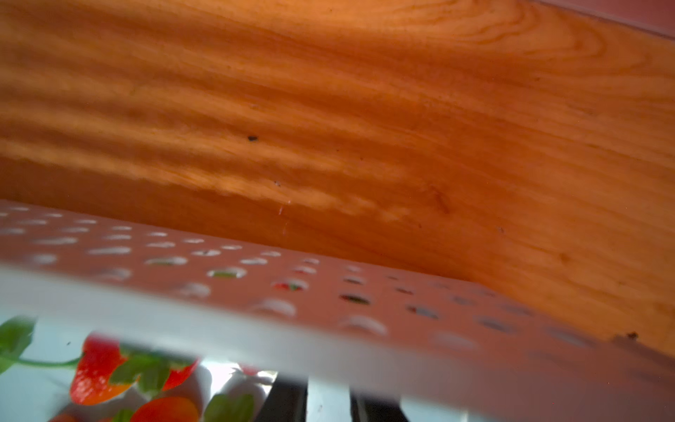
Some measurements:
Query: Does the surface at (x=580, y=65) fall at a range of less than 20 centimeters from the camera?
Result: yes
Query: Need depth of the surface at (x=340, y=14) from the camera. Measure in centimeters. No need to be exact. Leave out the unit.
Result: 11
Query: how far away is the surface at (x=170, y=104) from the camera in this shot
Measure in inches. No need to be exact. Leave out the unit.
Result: 4
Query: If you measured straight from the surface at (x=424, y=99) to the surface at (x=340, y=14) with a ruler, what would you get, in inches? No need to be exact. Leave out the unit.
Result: 2
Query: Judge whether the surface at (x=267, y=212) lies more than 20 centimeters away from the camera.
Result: no
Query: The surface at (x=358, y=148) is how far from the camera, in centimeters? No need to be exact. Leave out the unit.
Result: 11
